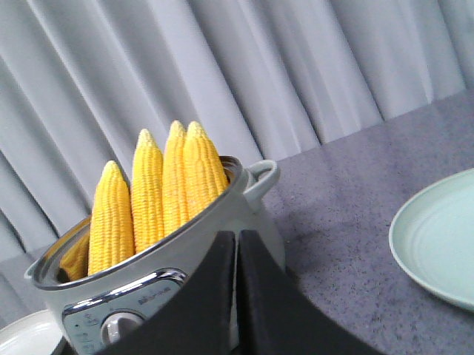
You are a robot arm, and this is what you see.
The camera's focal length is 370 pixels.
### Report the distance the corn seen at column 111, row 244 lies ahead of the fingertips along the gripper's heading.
The corn seen at column 111, row 244 is 25.4 centimetres ahead.

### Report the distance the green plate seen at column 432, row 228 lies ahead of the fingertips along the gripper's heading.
The green plate seen at column 432, row 228 is 21.3 centimetres ahead.

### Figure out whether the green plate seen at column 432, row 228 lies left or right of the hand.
Pretty sure it's right.

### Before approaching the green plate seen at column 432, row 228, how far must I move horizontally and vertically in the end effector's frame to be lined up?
The gripper should go 19.4 centimetres to the right and 11.6 centimetres down.

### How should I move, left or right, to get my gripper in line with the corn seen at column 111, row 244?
The corn seen at column 111, row 244? left.

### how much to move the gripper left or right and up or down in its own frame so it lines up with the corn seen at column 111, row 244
The in-plane displacement from the gripper axis to the corn seen at column 111, row 244 amounts to 13.6 centimetres to the left and 15.8 centimetres down.

